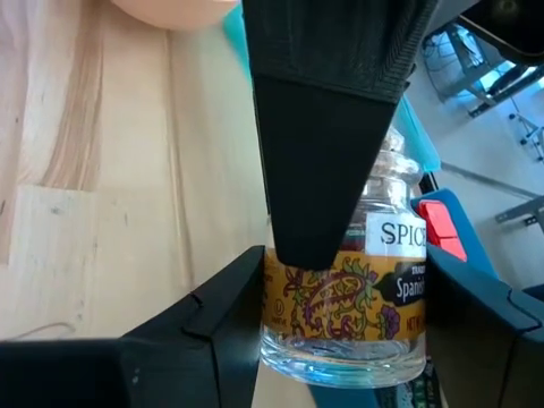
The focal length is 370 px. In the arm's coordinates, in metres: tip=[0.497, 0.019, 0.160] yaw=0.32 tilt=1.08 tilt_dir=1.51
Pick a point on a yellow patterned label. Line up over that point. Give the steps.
Yellow patterned label: at (324, 297)
Spot straight below the gripper: (348, 264)
Offset right in the image ≈ -0.020 m
Offset up in the image ≈ -0.020 m
Image right, in the arm's axes = (cos(yaw), sin(yaw)) = (cos(0.32), sin(0.32)) = (0.949, 0.315)
Image up, in the arm's axes = (-sin(yaw), cos(yaw)) = (-0.315, 0.949)
Move = offset right · image right + offset up · image up = -0.020 · (0.949, 0.315) + (-0.020) · (-0.315, 0.949) = (-0.013, -0.025) m
Target = tip + move = (0.497, 0.019) + (-0.013, -0.025) = (0.484, -0.006) m
Length of the move = √((-0.013)² + (-0.025)²) = 0.028 m
Lined up already (within 0.02 m)? 0.028 ≥ 0.02, so no
